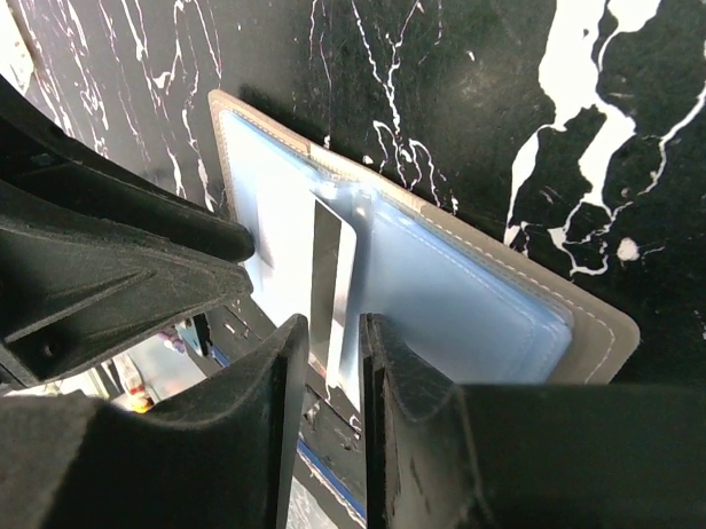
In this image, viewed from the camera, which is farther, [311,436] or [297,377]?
[311,436]

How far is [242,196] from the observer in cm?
17.9

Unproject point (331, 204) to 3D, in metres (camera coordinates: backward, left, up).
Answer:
(-0.135, 0.006, 0.018)

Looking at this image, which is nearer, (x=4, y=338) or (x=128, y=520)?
(x=128, y=520)

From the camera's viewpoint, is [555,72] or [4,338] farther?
[4,338]

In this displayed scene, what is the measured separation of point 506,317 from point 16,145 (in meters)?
0.161

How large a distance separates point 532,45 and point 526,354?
0.215 feet

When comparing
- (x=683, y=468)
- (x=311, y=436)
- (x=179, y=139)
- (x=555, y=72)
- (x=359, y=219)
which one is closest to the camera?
(x=683, y=468)

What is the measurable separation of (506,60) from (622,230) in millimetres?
41

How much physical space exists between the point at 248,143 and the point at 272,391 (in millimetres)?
101

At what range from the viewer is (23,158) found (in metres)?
0.150

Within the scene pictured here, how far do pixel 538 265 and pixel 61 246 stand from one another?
141 mm

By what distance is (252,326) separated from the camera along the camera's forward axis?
0.857ft

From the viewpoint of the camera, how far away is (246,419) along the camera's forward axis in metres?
0.063

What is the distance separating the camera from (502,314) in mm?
106

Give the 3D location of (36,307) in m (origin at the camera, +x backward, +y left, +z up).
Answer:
(-0.150, 0.106, -0.014)

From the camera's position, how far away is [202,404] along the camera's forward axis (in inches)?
2.79

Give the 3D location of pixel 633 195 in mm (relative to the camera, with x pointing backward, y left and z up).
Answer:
(-83, -52, 13)

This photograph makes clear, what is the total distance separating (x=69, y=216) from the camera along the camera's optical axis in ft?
0.456

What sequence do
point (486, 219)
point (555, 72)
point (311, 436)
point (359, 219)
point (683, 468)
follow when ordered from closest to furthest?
point (683, 468) < point (555, 72) < point (486, 219) < point (359, 219) < point (311, 436)

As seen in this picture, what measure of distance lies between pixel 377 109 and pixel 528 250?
0.054m

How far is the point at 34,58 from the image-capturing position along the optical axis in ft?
1.250

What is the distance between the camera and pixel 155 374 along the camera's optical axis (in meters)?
0.643
